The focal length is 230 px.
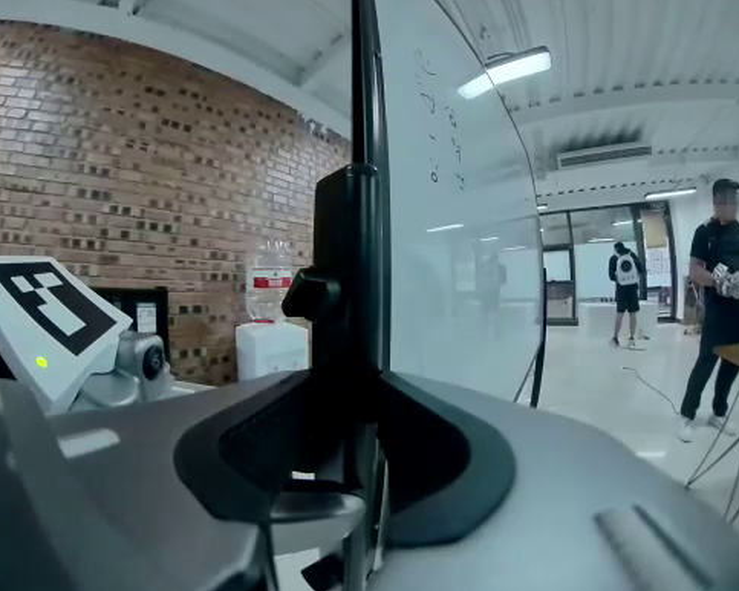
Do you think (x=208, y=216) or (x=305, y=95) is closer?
(x=208, y=216)

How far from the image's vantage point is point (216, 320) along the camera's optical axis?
103.5 centimetres

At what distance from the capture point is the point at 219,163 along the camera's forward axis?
37.23 inches

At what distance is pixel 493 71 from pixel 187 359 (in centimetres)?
233.8

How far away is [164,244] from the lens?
80.7cm

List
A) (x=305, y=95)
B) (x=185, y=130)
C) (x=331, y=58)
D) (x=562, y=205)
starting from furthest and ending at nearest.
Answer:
(x=562, y=205)
(x=305, y=95)
(x=331, y=58)
(x=185, y=130)

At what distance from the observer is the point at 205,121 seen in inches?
32.88

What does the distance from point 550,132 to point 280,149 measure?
111.69 inches

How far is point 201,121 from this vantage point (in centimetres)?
81.7

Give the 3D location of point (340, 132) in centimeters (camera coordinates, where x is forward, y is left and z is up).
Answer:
(163.2, 23.2, 136.5)

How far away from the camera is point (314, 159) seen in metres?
1.446

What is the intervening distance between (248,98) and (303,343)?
4.870 ft

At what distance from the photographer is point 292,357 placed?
3.336 feet

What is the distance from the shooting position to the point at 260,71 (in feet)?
3.285

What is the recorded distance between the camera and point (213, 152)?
910mm

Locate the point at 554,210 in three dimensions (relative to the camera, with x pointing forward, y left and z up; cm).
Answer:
(359.9, -359.5, 150.5)

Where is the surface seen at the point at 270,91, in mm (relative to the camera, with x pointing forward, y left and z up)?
(1085, 651, 1341)

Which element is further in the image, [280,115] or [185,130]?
[280,115]

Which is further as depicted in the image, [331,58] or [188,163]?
[331,58]

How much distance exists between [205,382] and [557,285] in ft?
17.263

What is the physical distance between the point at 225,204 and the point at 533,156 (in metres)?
3.537

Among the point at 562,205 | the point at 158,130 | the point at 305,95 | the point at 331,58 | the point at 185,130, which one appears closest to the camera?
the point at 158,130

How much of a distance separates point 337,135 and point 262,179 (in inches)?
34.27
